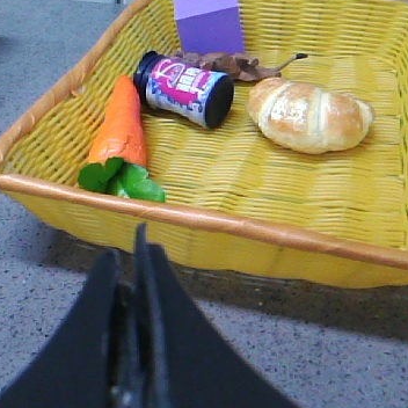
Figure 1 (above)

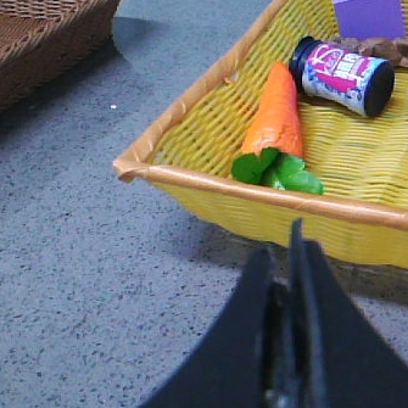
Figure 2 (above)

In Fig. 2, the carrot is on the right.
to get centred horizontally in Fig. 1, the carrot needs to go right.
